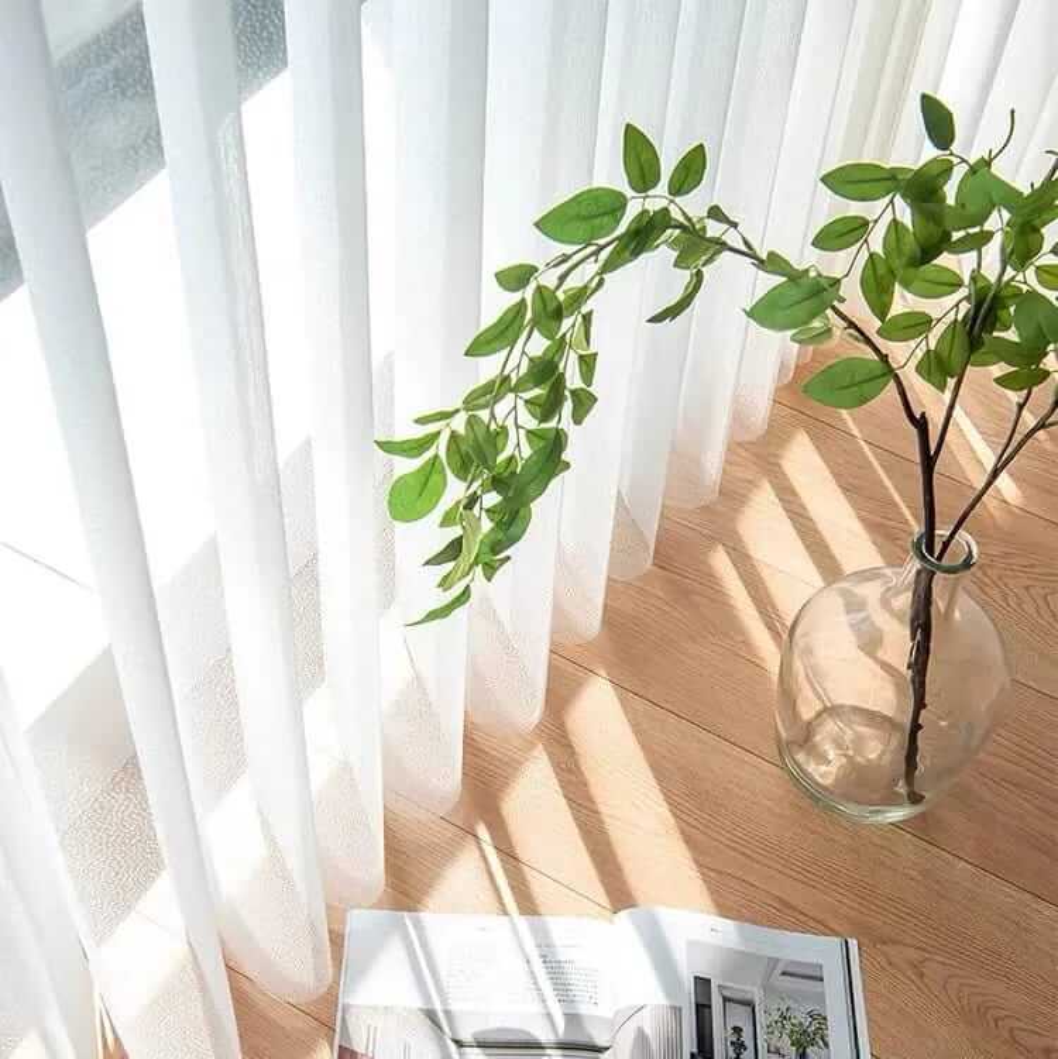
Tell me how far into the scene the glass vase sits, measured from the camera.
7.1 feet.
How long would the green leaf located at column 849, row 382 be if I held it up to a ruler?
0.2 feet.
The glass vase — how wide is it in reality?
0.6 feet.
